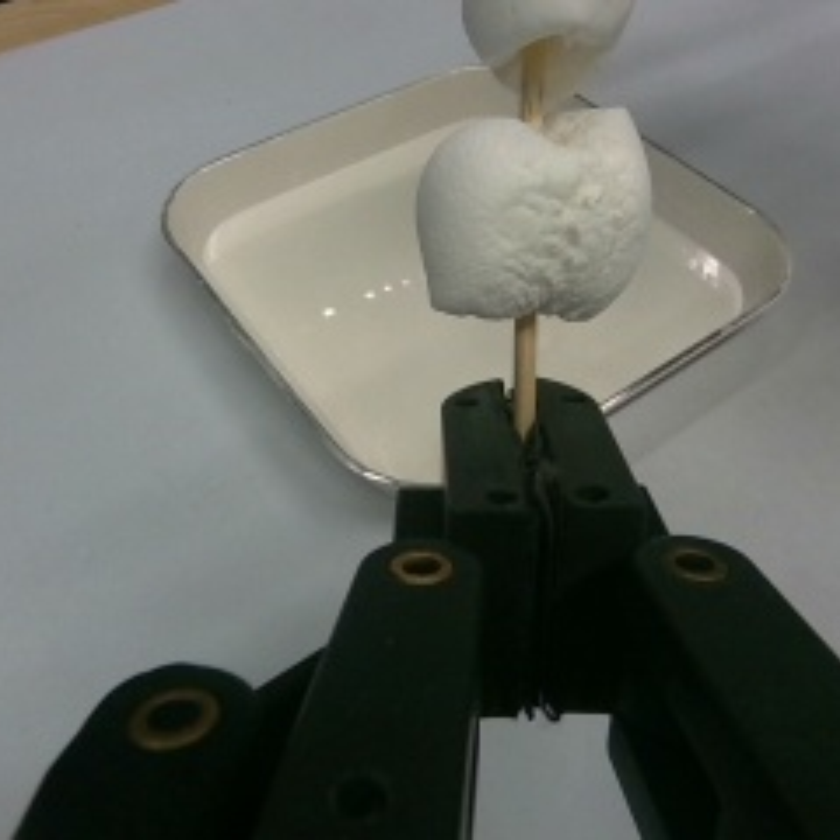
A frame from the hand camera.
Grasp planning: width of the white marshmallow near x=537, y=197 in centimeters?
3.2 cm

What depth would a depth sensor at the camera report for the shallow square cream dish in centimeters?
25.8 cm

